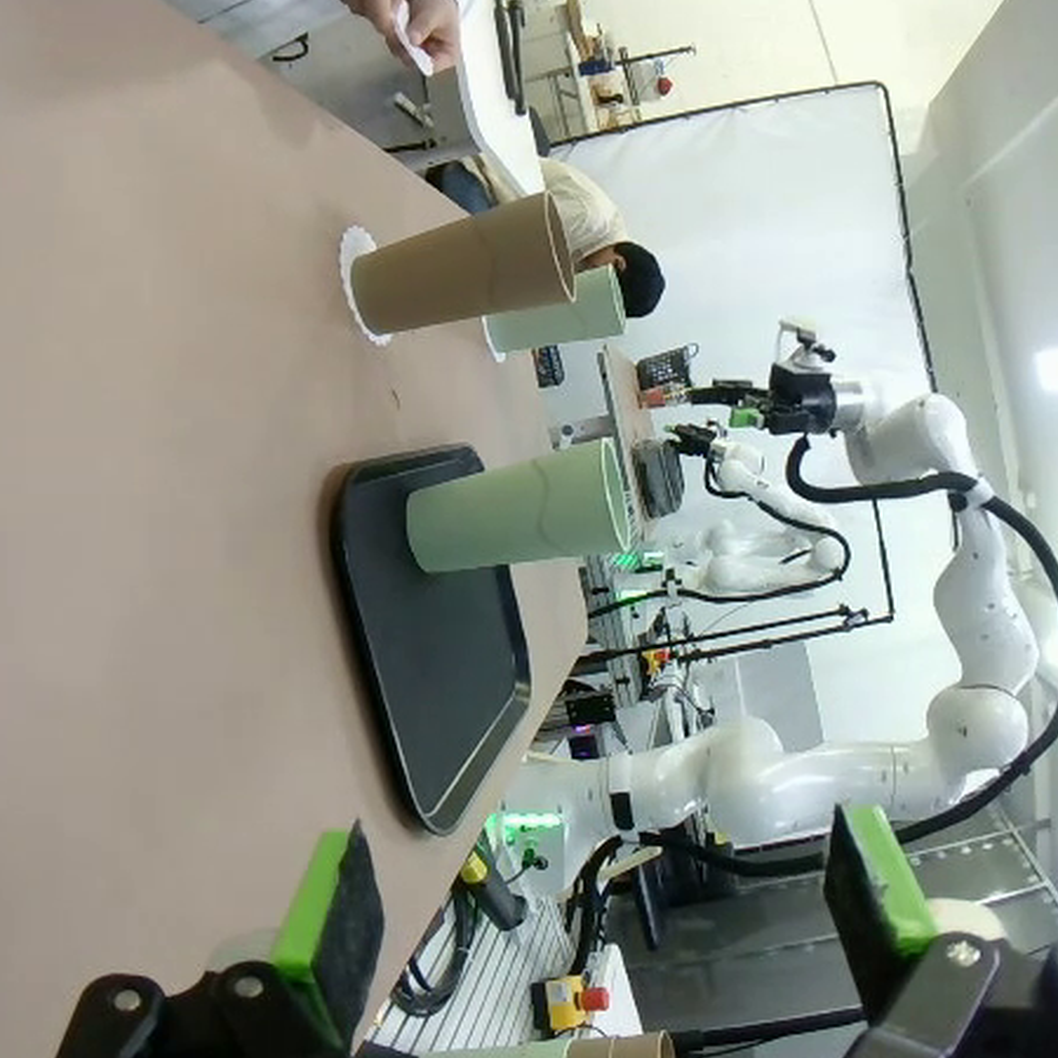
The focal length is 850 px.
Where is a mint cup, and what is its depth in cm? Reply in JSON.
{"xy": [558, 506], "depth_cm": 60.0}
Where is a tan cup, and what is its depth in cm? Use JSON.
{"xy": [490, 262], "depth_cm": 57.7}
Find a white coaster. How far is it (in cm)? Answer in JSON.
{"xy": [358, 243], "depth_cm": 62.2}
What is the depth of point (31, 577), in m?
0.259
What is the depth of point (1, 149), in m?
0.251
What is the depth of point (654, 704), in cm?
293.5
